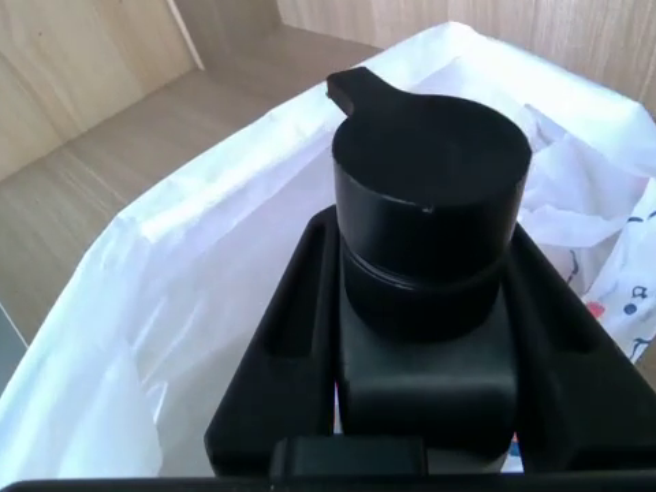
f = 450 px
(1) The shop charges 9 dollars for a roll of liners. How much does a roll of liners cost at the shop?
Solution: A roll of liners costs 9 dollars.
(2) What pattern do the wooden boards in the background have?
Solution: They have a streaky wood grain pattern.
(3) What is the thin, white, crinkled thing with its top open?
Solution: Bag
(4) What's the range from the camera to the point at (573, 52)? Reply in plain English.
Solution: From the lens, the point at (573, 52) is about 380 mm away.
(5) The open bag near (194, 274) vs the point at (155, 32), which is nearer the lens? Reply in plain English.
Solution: Of the open bag near (194, 274) and the point at (155, 32), the one in front from the camera's view is the open bag near (194, 274).
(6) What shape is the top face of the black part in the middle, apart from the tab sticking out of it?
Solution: It is round.
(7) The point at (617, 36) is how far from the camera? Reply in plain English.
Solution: The point at (617, 36) has a depth from the camera of 346 mm.
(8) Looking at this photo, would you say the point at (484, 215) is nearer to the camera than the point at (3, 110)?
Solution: Yes
